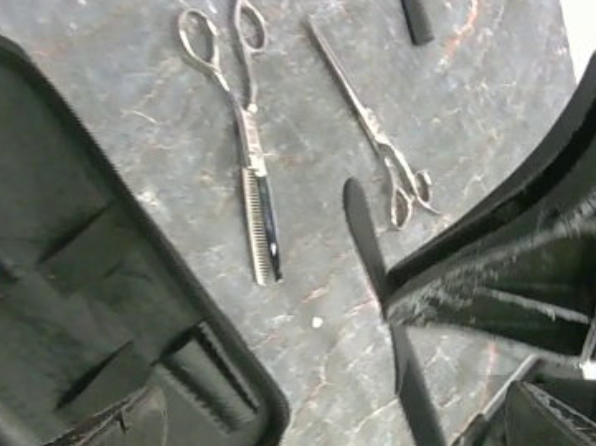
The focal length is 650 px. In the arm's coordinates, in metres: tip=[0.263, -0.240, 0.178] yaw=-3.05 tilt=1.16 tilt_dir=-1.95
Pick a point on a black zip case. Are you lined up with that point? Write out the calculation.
Black zip case: at (37, 407)
Spot straight below the gripper: (51, 385)
Offset right in the picture ≈ -0.005 m
Offset up in the picture ≈ -0.009 m
Picture right, in the arm's axes = (cos(yaw), sin(yaw)) = (cos(-3.05), sin(-3.05)) = (-0.996, -0.091)
Picture up, in the arm's axes = (-sin(yaw), cos(yaw)) = (0.091, -0.996)
Move = offset right × picture right + offset up × picture up = -0.005 × (-0.996, -0.091) + (-0.009) × (0.091, -0.996) = (0.004, 0.009) m
New position = tip + move = (0.263, -0.240) + (0.004, 0.009) = (0.267, -0.231) m
Distance to move = √(0.004² + 0.009²) = 0.010 m
Lined up (within 0.02 m)? 0.010 < 0.02, so yes
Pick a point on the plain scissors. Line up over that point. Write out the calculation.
Plain scissors: at (418, 182)
Spot straight below the gripper: (51, 385)
Offset right in the picture ≈ 0.262 m
Offset up in the picture ≈ 0.140 m
Picture right, in the arm's axes = (cos(yaw), sin(yaw)) = (cos(-3.05), sin(-3.05)) = (-0.996, -0.091)
Picture up, in the arm's axes = (-sin(yaw), cos(yaw)) = (0.091, -0.996)
Move = offset right × picture right + offset up × picture up = 0.262 × (-0.996, -0.091) + 0.140 × (0.091, -0.996) = (-0.248, -0.163) m
New position = tip + move = (0.263, -0.240) + (-0.248, -0.163) = (0.015, -0.403) m
Distance to move = √((-0.248)² + (-0.163)²) = 0.297 m
Lined up to begin with (within 0.02 m)? 0.297 ≥ 0.02, so no
